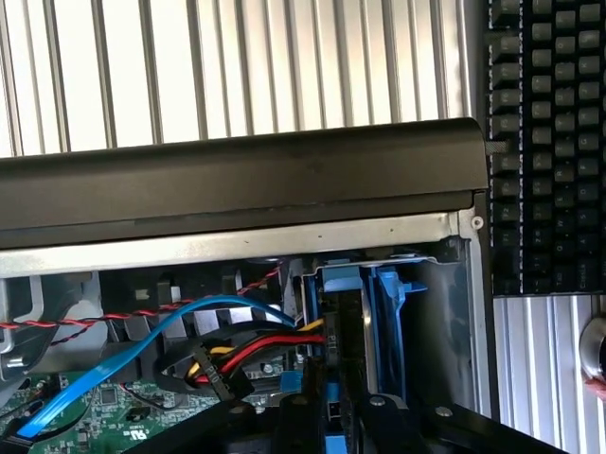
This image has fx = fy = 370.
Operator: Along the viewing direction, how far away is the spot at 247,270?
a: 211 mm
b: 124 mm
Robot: a
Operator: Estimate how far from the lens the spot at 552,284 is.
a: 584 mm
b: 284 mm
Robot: b
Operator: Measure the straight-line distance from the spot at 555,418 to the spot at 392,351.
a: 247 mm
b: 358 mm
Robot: a
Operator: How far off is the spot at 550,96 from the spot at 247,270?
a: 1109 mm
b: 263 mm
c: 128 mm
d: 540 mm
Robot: b
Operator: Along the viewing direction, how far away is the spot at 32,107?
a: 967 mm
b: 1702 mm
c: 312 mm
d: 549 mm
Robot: c
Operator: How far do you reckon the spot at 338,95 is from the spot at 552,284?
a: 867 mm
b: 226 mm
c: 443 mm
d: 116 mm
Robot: b
